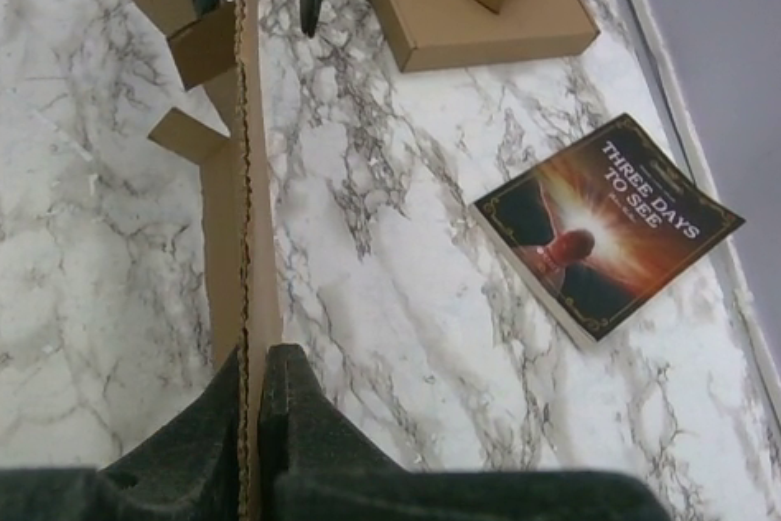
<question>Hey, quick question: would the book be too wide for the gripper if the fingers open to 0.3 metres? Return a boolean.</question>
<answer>false</answer>
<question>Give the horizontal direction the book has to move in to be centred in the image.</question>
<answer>left</answer>
